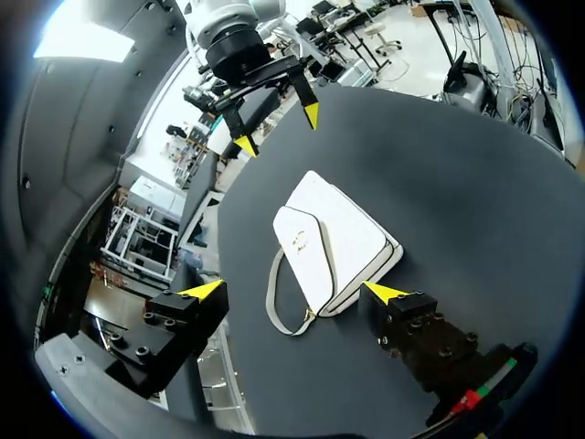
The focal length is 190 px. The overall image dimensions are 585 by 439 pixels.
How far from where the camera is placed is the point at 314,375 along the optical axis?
8.64 inches

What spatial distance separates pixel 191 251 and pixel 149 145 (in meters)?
4.75

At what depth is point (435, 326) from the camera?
5.3 centimetres

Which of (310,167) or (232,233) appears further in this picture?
(232,233)

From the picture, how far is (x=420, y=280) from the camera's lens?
18.5cm

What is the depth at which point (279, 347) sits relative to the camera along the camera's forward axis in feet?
0.96

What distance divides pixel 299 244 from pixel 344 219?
0.08 metres

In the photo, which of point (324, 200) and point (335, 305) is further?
point (324, 200)

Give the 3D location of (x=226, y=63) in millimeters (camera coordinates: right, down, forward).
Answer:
(-74, -172, 155)

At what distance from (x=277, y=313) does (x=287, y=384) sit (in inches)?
5.61

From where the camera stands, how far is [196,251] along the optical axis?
169.4 cm

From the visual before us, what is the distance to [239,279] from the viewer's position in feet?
1.57

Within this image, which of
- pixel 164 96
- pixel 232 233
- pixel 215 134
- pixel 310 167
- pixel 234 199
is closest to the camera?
pixel 310 167

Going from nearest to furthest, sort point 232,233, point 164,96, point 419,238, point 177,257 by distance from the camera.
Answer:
point 419,238, point 232,233, point 177,257, point 164,96

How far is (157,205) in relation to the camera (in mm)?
4124

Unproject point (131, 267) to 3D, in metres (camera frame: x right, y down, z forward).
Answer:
(-2.530, 0.779, 2.183)

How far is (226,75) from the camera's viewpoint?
0.18 metres

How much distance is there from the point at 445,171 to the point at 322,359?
12.75 inches

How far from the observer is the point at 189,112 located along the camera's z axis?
4253 millimetres

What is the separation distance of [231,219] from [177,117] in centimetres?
537.0

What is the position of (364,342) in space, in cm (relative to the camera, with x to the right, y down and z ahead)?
(9.3, 16.1, 20.0)

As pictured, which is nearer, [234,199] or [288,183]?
[288,183]

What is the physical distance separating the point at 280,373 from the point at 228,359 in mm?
1623
